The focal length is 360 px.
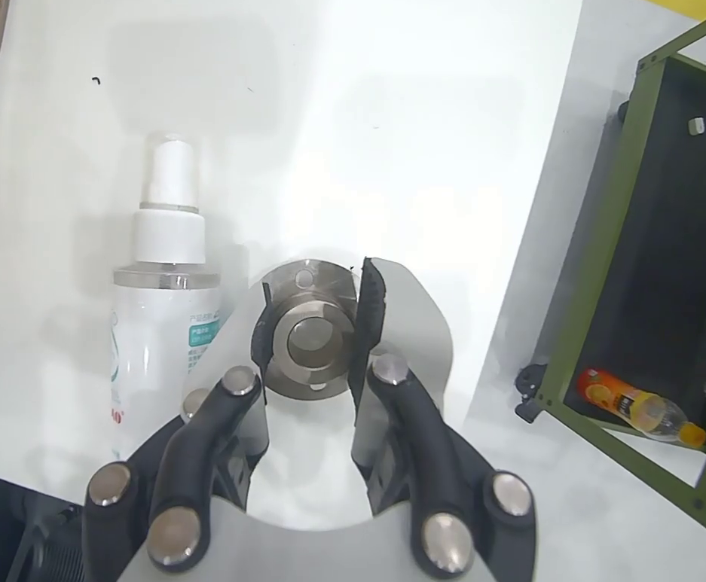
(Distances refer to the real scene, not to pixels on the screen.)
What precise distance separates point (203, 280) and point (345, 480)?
4.27 inches

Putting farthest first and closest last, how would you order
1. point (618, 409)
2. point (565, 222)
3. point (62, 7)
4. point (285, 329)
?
1. point (565, 222)
2. point (618, 409)
3. point (62, 7)
4. point (285, 329)

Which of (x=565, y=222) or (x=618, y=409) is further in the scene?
(x=565, y=222)

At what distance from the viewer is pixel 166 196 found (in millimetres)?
126

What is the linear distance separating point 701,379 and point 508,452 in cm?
40.3

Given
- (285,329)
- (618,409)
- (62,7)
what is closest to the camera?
(285,329)

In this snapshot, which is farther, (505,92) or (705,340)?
(705,340)

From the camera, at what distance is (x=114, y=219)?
0.483ft

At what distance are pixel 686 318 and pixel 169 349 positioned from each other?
890 mm

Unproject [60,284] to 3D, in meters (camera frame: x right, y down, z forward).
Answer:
(-0.132, -0.003, 0.149)

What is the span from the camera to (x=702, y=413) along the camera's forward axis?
0.709 metres

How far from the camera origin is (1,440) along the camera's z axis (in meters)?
0.156

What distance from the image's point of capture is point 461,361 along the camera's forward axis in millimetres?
157

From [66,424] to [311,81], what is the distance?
0.190 metres

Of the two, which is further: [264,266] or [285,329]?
[264,266]

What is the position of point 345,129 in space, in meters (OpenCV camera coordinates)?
(-0.004, -0.065, 0.146)

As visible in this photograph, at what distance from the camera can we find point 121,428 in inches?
4.72

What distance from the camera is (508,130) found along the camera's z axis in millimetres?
148

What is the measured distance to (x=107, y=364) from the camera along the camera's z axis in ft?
0.504

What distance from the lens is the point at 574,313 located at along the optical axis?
0.673 m

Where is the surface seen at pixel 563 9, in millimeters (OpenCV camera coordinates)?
(86, -114, 144)

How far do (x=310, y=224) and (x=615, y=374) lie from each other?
0.758 meters

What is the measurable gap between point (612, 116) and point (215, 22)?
0.889 metres
